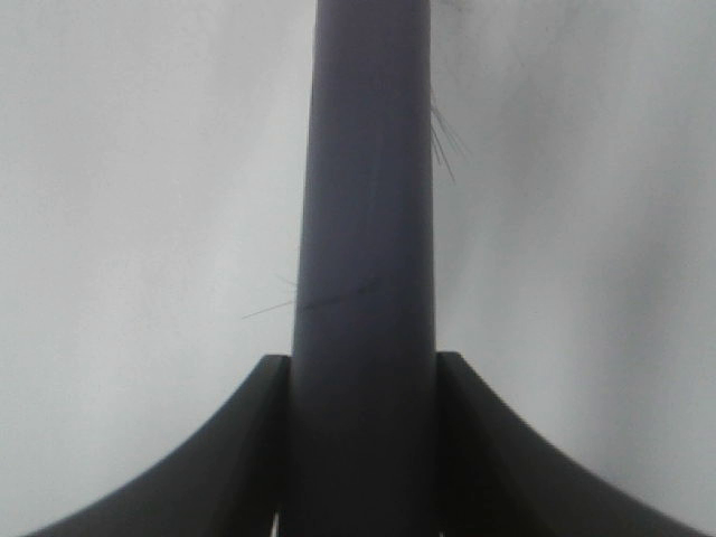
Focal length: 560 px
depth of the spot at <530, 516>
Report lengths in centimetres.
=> 6.4 centimetres
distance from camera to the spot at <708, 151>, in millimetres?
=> 283 millimetres
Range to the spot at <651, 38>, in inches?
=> 10.8 inches
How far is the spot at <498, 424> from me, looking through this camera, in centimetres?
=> 8.8 centimetres
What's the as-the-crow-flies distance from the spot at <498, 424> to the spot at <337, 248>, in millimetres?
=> 40 millimetres
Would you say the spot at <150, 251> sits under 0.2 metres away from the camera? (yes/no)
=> No
